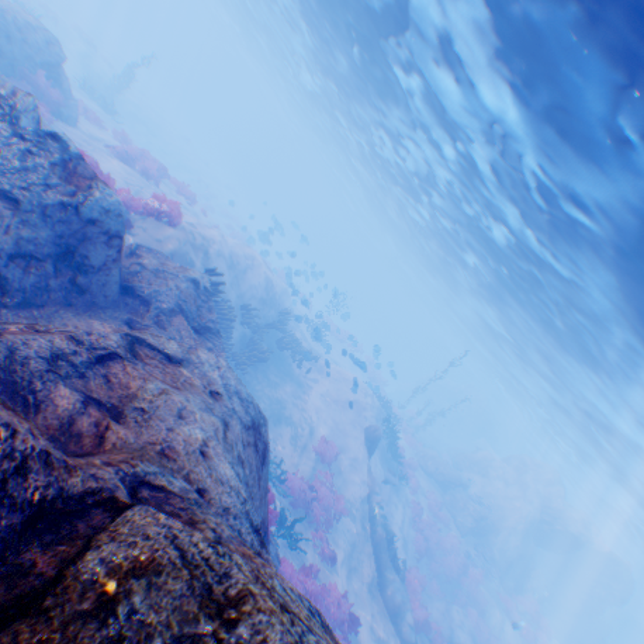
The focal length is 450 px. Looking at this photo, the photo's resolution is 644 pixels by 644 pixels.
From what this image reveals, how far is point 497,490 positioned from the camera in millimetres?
32863

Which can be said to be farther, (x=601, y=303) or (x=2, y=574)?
(x=601, y=303)

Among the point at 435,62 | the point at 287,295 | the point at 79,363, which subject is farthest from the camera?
the point at 287,295

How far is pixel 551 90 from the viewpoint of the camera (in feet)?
35.9

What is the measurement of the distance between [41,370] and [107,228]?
13.6ft

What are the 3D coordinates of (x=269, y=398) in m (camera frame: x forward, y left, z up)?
(18.80, 2.22, -3.29)

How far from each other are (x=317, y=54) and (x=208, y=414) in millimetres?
29751

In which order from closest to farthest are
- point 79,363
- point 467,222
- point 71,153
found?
point 79,363, point 71,153, point 467,222

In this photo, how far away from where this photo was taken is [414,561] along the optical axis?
21862 mm

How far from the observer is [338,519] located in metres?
17.0

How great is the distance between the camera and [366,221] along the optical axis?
2809 inches

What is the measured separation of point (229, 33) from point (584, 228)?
220ft

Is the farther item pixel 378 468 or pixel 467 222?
pixel 467 222

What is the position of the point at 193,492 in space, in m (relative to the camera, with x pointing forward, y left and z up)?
(3.16, 0.92, -1.23)

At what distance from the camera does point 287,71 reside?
43139 mm

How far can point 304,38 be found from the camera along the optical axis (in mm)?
29228

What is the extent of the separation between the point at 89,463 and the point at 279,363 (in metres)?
18.8

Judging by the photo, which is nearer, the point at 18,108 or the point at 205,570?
the point at 205,570

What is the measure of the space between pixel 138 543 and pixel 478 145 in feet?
57.3

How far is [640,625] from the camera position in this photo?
46.7 metres

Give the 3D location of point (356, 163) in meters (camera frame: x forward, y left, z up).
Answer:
(43.15, -3.23, 14.63)

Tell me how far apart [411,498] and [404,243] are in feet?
103

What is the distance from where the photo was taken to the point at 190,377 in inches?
219
